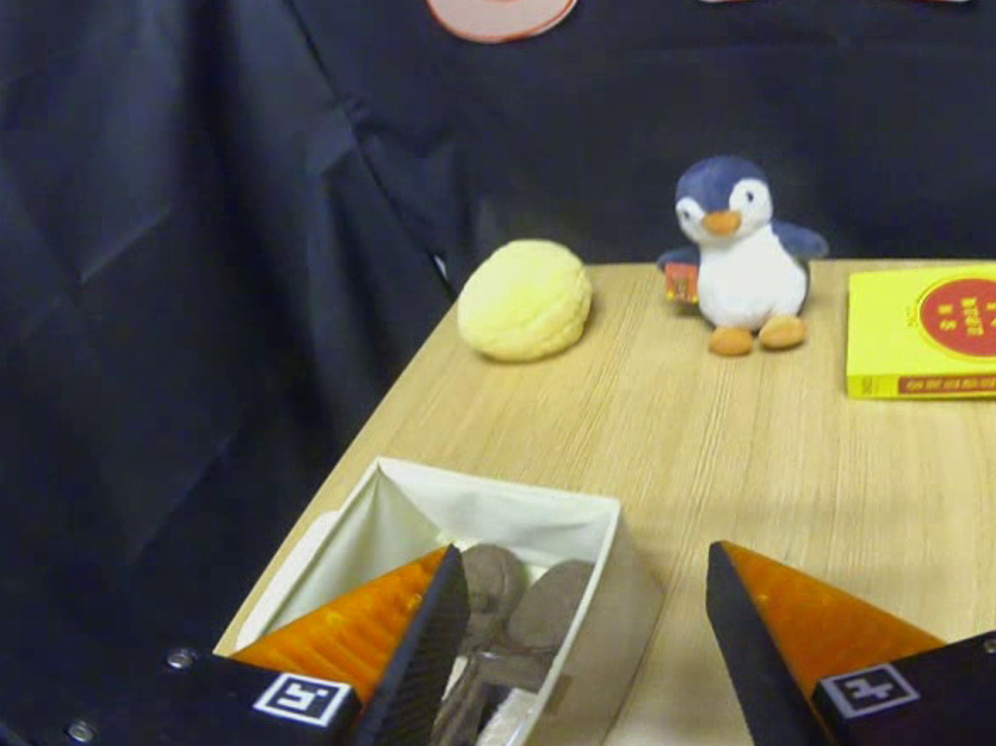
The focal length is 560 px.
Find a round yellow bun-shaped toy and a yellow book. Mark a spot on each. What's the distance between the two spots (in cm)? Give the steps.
Round yellow bun-shaped toy: at (531, 288), depth ≈ 64.2 cm
Yellow book: at (961, 330), depth ≈ 45.8 cm
Gap in the image plane ≈ 43.4 cm
Depth gap = 64.2 − 45.8 = 18.4 cm
Total distance = √(gap in the image plane² + depth gap²) = √(43.4² + 18.4²) = 47.1 cm
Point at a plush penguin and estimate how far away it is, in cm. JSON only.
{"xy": [748, 250], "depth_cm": 55.6}
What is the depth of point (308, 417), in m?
1.05
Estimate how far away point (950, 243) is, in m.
0.67
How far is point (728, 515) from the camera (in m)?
0.45
